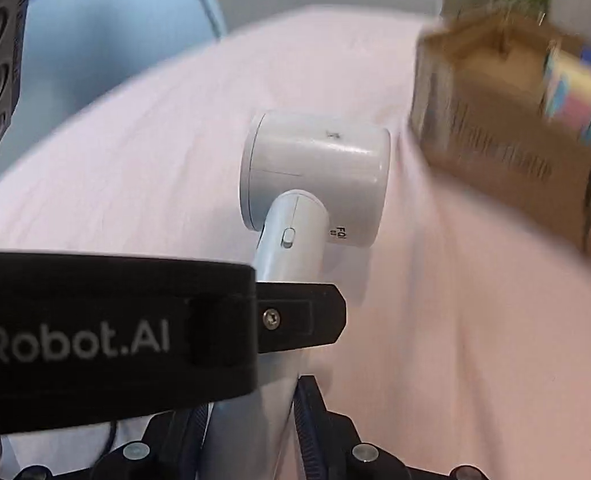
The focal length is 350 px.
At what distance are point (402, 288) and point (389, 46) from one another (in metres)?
0.383

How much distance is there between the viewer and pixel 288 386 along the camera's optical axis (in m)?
0.103

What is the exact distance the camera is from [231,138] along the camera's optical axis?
289 mm

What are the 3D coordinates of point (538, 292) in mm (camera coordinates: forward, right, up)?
(152, 130, -22)

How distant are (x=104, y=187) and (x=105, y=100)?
10.97 inches

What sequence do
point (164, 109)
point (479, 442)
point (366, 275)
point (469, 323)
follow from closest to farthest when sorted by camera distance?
point (479, 442)
point (469, 323)
point (366, 275)
point (164, 109)

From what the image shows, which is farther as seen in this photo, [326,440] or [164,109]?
[164,109]

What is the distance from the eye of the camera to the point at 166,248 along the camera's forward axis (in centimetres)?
21.5

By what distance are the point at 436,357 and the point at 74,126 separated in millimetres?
529

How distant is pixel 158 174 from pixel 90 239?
0.078 metres

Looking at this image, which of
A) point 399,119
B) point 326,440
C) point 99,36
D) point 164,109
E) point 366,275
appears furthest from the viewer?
point 99,36

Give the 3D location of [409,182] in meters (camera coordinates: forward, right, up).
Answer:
(0.206, 0.070, 0.036)

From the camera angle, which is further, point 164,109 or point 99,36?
point 99,36

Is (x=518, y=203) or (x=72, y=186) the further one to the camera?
(x=72, y=186)

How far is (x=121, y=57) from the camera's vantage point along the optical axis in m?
1.140

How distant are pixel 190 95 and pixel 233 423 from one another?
382mm

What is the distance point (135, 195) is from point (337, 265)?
177 mm

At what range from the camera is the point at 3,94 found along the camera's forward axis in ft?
0.265

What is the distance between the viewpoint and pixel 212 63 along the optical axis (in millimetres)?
458

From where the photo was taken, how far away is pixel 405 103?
28.8 centimetres

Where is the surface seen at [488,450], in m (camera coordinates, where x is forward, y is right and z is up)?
(0.110, 0.084, -0.082)

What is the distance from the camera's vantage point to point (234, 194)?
9.31 inches

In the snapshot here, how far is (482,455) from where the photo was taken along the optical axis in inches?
4.31
